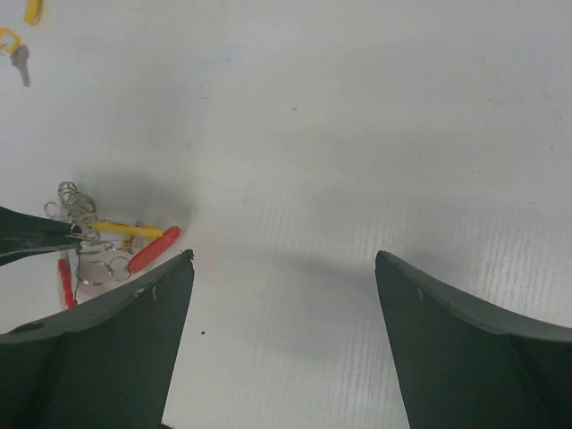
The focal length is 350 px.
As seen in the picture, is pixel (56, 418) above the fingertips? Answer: no
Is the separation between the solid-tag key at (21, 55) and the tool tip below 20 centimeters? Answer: no
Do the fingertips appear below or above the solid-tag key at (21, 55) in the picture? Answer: below
